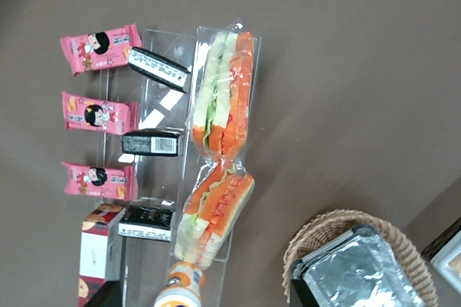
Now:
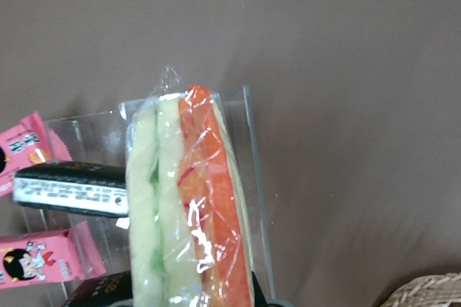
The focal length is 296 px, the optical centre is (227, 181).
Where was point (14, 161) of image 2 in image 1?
[113, 49]
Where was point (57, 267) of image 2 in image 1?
[116, 124]
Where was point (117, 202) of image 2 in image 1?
[179, 79]
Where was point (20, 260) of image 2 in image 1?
[95, 112]
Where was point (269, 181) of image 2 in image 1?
[260, 117]
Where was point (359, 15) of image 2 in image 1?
[346, 28]
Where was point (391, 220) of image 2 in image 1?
[330, 168]
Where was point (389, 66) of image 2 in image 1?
[355, 66]
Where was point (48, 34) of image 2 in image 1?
out of view
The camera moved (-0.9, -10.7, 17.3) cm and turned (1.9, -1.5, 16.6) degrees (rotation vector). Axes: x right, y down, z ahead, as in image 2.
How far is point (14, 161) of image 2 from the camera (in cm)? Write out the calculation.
In image 1: (113, 49)
Lens distortion: small
With the camera's turn undone = (113, 49) rotated by (-1.9, 1.5, -16.6) degrees = (92, 98)
Parallax in x = 92 - 14 = 78 px
Pixels from centre = 92 - 227 = -135 px
Depth = (focal length × move right - pixels from centre × move ahead) / parallax = (296 × (-0.9) - (-135) × 17.3) / 78 = (-266.4 - (-2335.5)) / 78 = 2069.1 / 78 = 26.5 cm
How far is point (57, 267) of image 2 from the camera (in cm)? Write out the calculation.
In image 1: (116, 124)
Lens distortion: small
With the camera's turn undone = (116, 124) rotated by (-1.9, 1.5, -16.6) degrees = (115, 167)
Parallax in y = 167 - 267 = -100 px
Pixels from centre = 167 - 181 = -14 px
Depth = (focal length × move down - pixels from centre × move ahead) / parallax = (296 × (-10.7) - (-14) × 17.3) / (-100) = (-3167.2 - (-242.2)) / (-100) = -2925 / (-100) = 29.2 cm
